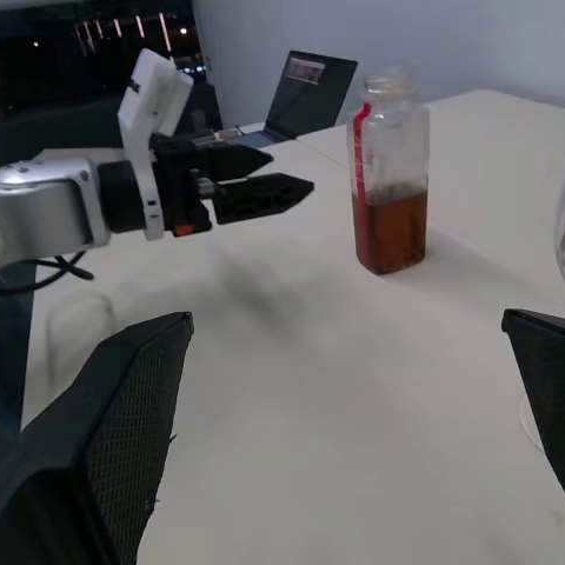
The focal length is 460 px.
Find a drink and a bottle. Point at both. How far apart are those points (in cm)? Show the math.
Drink: at (391, 240), depth ~ 36.2 cm
Bottle: at (387, 134), depth ~ 31.5 cm
Gap in the image plane ~ 6.9 cm
Depth gap = 36.2 - 31.5 = 4.7 cm
Distance = sqrt(gap in the image plane**2 + depth gap**2) = sqrt(6.9**2 + 4.7**2) = 8.3 cm
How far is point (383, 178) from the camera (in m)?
0.333
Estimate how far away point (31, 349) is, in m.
0.364
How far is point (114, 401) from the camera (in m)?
0.064
